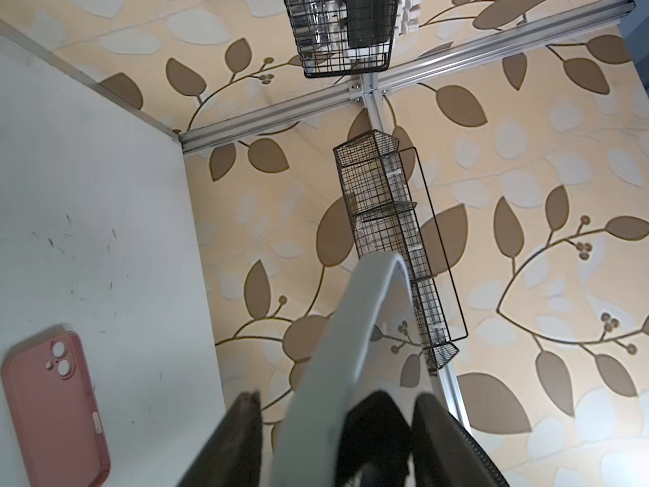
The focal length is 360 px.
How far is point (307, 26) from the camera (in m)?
0.31
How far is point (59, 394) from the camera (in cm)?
35.6
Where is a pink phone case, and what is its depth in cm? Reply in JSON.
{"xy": [51, 401], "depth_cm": 34.7}
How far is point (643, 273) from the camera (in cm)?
67.1
